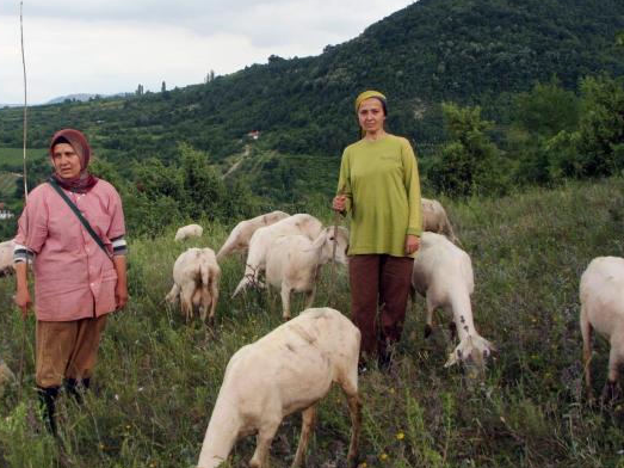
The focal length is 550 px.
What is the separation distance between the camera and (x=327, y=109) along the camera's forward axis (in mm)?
54625

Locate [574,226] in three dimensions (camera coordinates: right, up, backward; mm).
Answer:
(3502, 114, -7916)

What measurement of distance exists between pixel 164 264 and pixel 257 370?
5930 millimetres

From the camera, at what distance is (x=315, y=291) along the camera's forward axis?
19.5ft

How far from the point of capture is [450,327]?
16.4 ft

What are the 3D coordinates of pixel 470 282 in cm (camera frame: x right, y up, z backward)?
(136, -42, -501)

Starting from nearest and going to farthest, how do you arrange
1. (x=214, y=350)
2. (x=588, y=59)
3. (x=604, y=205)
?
(x=214, y=350), (x=604, y=205), (x=588, y=59)

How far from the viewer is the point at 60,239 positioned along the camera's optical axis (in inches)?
142

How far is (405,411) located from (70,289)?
2.38 metres

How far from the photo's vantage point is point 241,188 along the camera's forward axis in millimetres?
22451

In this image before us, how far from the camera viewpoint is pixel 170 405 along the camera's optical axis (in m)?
3.94

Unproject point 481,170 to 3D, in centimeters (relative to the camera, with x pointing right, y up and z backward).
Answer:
(601, 232, -2063)

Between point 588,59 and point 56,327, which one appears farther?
point 588,59

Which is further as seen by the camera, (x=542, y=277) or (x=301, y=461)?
(x=542, y=277)

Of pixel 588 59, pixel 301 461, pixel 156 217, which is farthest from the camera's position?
pixel 588 59

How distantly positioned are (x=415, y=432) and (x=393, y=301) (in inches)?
54.6

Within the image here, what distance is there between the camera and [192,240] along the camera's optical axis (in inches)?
443

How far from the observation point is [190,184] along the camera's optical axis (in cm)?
2111

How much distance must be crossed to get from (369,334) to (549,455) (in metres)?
1.63

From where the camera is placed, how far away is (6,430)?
310cm

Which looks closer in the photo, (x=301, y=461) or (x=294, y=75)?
(x=301, y=461)

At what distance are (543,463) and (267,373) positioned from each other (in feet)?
5.37

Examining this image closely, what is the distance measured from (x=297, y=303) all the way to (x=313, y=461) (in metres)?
3.14
